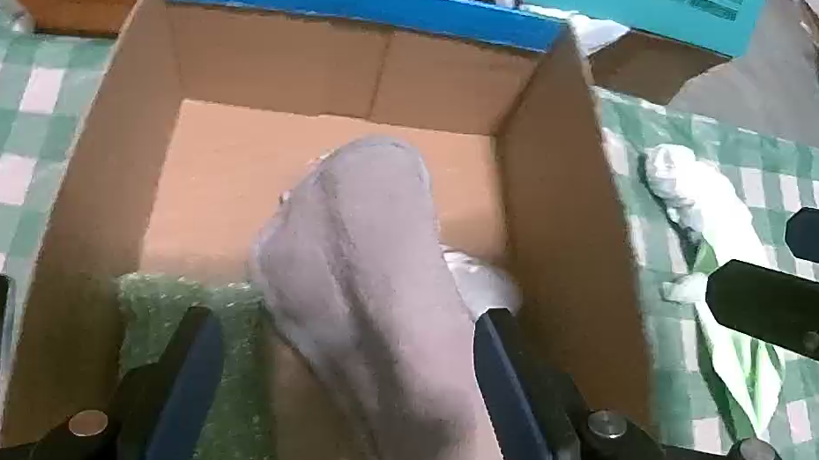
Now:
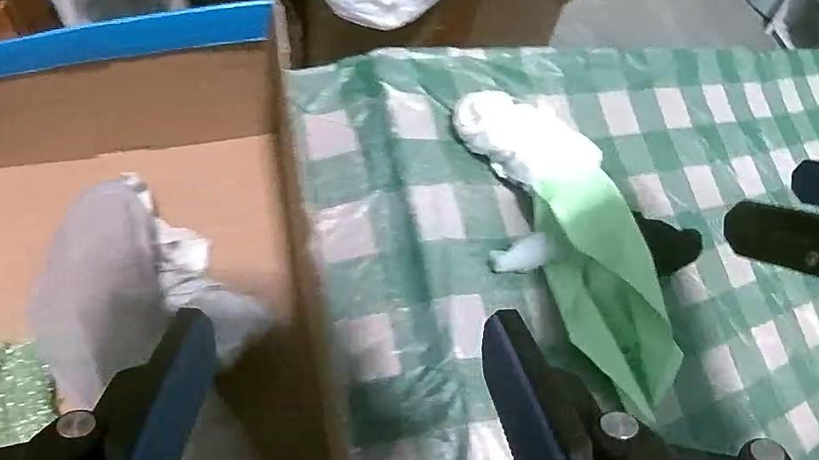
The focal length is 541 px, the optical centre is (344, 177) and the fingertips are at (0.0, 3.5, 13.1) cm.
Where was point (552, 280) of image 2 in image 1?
[702, 316]
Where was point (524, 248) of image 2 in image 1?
[688, 284]
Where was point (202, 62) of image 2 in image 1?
[470, 54]
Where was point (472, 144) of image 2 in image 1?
[657, 187]
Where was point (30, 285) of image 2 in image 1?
[250, 229]
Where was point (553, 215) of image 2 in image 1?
[715, 261]
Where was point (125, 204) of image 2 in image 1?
[413, 171]
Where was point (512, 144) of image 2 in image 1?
[693, 195]
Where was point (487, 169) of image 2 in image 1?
[662, 211]
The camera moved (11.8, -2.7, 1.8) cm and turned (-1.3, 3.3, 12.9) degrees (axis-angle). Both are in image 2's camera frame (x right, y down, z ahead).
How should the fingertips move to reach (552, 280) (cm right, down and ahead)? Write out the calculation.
In image 1: (702, 316)
Lens distortion: too large to triangulate
Estimated depth ≈ 29.7 cm
Right of the camera ≈ 12.2 cm
Down from the camera ≈ 6.1 cm
Offset = (right, down, depth) − fingertips = (12.2, 6.1, 29.7) − (0.0, 3.5, 13.1) = (12.2, 2.6, 16.6) cm
If I closed now, would that point be between the fingertips? no
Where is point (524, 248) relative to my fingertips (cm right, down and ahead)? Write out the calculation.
In image 1: (688, 284)
Lens distortion: too large to triangulate
Estimated depth ≈ 29.6 cm
Right of the camera ≈ 10.3 cm
Down from the camera ≈ 4.1 cm
Offset = (right, down, depth) − fingertips = (10.3, 4.1, 29.6) − (0.0, 3.5, 13.1) = (10.3, 0.6, 16.5) cm
If I closed now, would that point be between the fingertips? no
